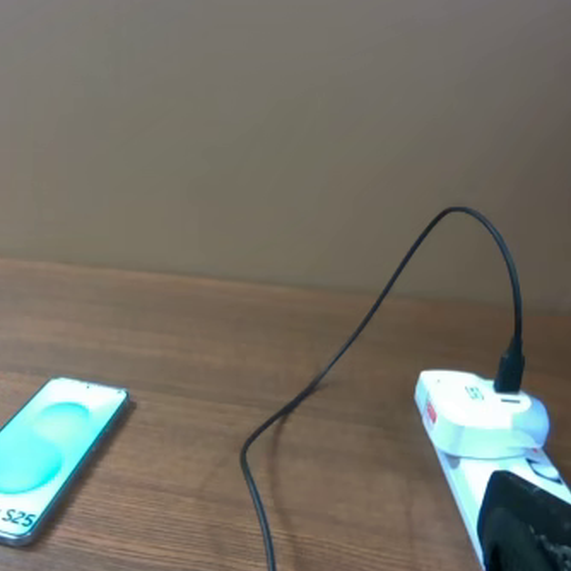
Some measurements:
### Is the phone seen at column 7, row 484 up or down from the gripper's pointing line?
down

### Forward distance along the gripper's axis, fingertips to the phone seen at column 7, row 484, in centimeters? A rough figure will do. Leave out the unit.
18

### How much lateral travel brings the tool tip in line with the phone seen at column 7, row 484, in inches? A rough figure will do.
left: 5

